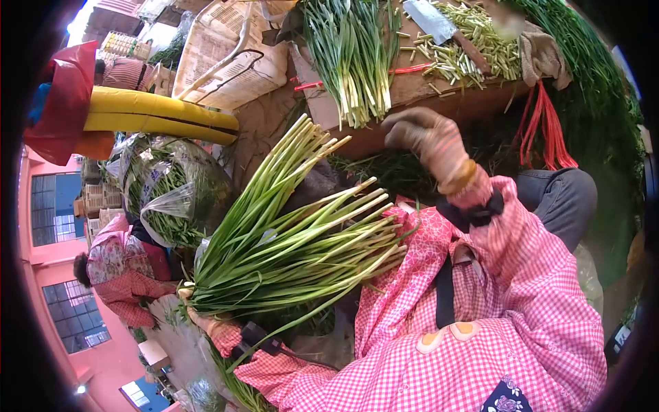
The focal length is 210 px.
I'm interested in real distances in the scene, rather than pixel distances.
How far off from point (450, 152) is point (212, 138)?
3.200 feet

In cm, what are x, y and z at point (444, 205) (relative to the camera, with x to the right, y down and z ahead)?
(15.8, -0.2, 28.1)

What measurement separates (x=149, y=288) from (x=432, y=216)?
4.044ft

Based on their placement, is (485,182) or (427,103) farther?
(427,103)

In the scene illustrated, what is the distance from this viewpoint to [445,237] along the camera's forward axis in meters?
0.330

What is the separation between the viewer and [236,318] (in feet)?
0.994

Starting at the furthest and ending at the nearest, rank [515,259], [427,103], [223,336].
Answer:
[427,103] > [223,336] > [515,259]

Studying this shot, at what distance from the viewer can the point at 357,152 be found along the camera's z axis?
2.272 feet

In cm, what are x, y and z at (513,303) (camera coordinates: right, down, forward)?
(24.6, 13.5, 19.1)

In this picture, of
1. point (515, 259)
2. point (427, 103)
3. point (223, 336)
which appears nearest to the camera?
point (515, 259)

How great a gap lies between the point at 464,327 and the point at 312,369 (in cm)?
26.7

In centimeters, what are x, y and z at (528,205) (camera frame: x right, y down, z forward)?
(47.8, -0.4, 36.0)

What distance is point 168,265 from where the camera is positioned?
0.802 meters

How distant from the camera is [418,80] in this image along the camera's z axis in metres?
0.363

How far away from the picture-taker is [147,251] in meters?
0.714

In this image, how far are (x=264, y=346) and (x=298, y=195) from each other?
26.3cm

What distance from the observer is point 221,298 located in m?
0.281

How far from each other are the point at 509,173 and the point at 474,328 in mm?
591

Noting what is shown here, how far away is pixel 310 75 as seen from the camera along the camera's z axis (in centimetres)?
44.8

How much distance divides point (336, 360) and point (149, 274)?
979mm

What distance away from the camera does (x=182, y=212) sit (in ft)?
1.629
